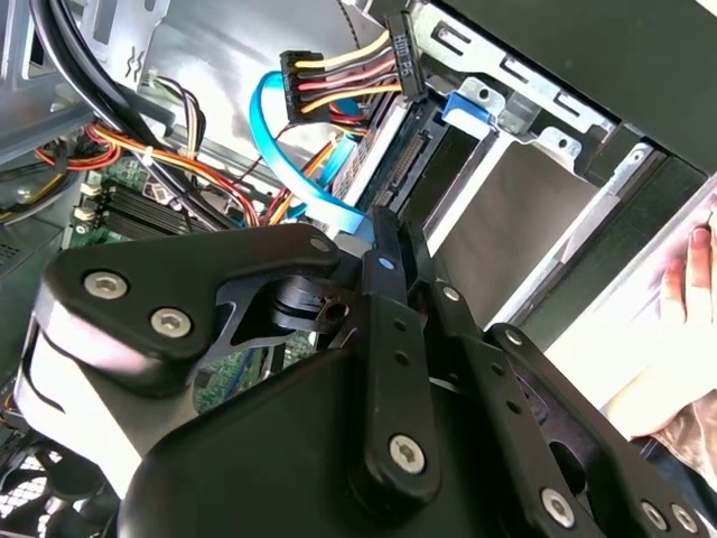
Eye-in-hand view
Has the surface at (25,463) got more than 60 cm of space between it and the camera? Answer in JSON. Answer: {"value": false}
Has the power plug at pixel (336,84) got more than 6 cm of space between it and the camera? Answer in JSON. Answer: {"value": true}
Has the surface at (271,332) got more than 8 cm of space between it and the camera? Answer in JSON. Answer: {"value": true}
